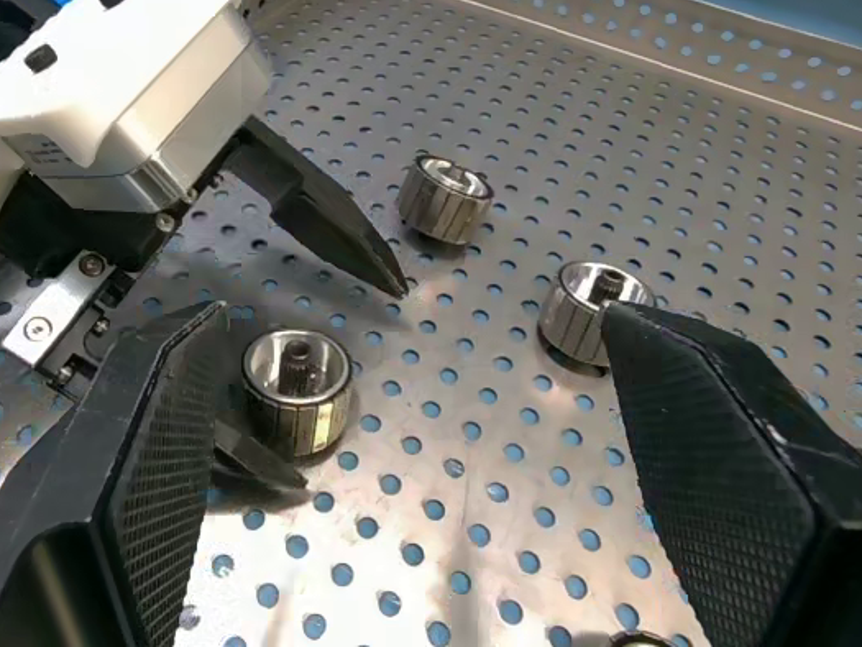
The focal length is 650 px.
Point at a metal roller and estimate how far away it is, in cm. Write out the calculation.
Location: (442, 199)
Edge pixels: (404, 181), (481, 219)
Span in the image = √((481 - 404)² + (219 - 181)²) = 86 px
Actual span ≈ 3.4 cm
Depth = focal length · actual span / span in the image = 650 · 3.4 / 86 = 25.7 cm
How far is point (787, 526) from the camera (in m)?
0.06
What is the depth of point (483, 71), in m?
0.35
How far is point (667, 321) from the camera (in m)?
0.09
